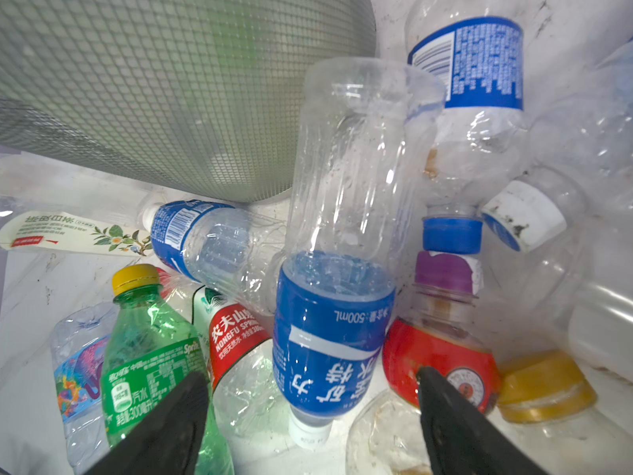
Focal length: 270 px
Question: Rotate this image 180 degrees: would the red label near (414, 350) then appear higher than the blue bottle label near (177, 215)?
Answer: Yes.

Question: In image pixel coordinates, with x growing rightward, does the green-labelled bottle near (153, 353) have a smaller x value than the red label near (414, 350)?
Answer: Yes.

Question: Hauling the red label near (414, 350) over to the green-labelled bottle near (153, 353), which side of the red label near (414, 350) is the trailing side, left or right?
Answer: Right.

